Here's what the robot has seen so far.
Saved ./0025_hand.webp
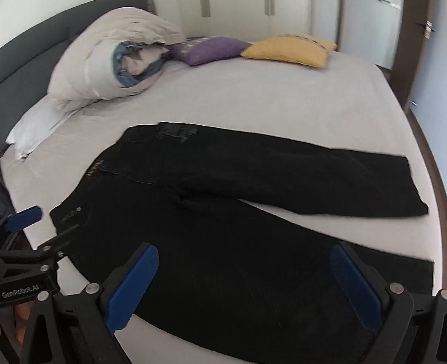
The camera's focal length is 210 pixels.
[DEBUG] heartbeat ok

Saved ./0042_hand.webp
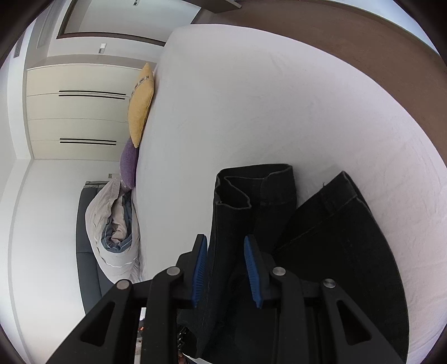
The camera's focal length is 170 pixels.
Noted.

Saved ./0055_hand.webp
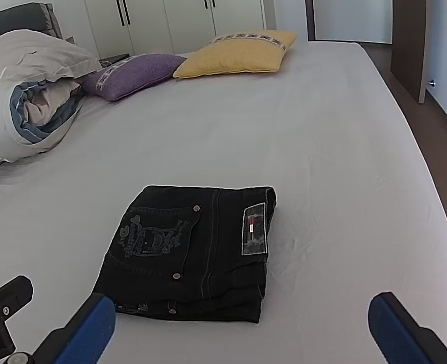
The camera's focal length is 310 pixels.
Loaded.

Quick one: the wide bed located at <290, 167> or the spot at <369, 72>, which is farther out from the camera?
The spot at <369, 72>
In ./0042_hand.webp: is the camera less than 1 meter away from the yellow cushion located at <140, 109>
Yes
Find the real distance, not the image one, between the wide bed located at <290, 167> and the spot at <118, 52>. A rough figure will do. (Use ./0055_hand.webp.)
2.2 meters
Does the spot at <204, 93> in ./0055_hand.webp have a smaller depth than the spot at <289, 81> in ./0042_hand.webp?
No
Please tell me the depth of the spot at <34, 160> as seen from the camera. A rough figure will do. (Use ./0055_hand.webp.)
0.9 meters
